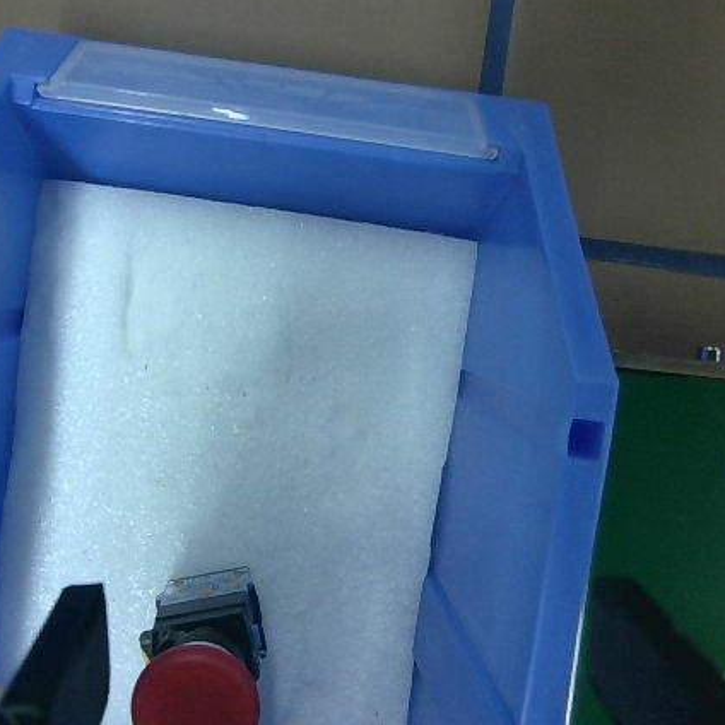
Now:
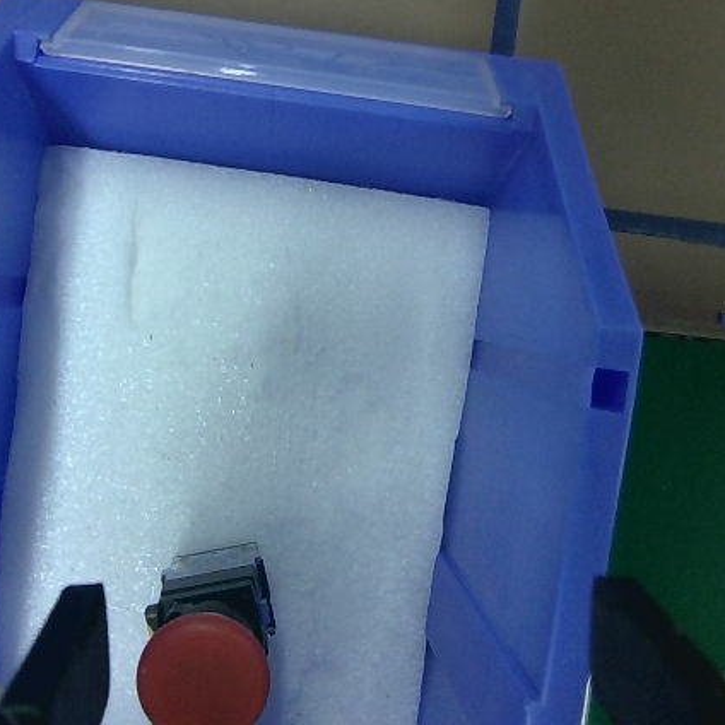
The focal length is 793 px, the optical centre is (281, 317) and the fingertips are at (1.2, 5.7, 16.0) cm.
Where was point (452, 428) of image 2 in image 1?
[439, 455]
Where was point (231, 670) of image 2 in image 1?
[221, 698]
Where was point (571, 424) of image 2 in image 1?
[551, 466]
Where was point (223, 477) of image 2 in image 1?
[216, 503]
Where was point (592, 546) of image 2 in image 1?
[568, 586]
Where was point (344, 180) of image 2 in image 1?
[334, 214]
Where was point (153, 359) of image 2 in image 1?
[148, 389]
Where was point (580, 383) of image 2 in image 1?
[558, 431]
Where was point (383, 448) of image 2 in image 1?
[373, 475]
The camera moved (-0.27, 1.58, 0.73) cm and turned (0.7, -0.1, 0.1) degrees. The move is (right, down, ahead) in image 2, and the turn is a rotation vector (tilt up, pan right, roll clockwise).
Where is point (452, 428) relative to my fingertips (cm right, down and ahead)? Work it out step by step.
In image 1: (439, 455)
Lens distortion: small
Corrected for the turn = (439, 455) rotated by (-0.7, 0.1, -0.1) degrees = (441, 465)
Parallax in y = 465 − 428 = 37 px
Pixels from centre = 465 − 317 = 148 px
Depth = (focal length × move down − pixels from centre × move ahead) / parallax = (793 × 1.58 − 148 × 0.73) / 37 = (1252.94 − 108.04) / 37 = 1144.9 / 37 = 30.9 cm
Right of the camera = (x − centre x) × depth / focal length = (452 − 281) × 30.9 / 793 = 6.7 cm
Down from the camera = (y − centre y) × depth / focal length = (428 − 317) × 30.9 / 793 = 4.3 cm
Offset = (right, down, depth) − fingertips = (6.7, 4.3, 30.9) − (1.2, 5.7, 16.0) = (5.5, -1.4, 14.9) cm
If I closed now, would that point be between the fingertips? no
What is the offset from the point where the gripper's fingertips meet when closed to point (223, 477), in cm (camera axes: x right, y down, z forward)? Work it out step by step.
In image 1: (216, 503)
Lens distortion: small
Corrected for the turn = (216, 503) rotated by (-0.7, 0.1, -0.1) degrees = (218, 513)
Parallax in y = 513 − 477 = 36 px
Pixels from centre = 513 − 317 = 196 px
Depth = (focal length × move down − pixels from centre × move ahead) / parallax = (793 × 1.58 − 196 × 0.73) / 36 = (1252.94 − 143.08) / 36 = 1109.86 / 36 = 30.8 cm
Right of the camera = (x − centre x) × depth / focal length = (223 − 281) × 30.8 / 793 = -2.3 cm
Down from the camera = (y − centre y) × depth / focal length = (477 − 317) × 30.8 / 793 = 6.2 cm
Offset = (right, down, depth) − fingertips = (-2.3, 6.2, 30.8) − (1.2, 5.7, 16.0) = (-3.5, 0.5, 14.8) cm
If I closed now, would that point be between the fingertips? no
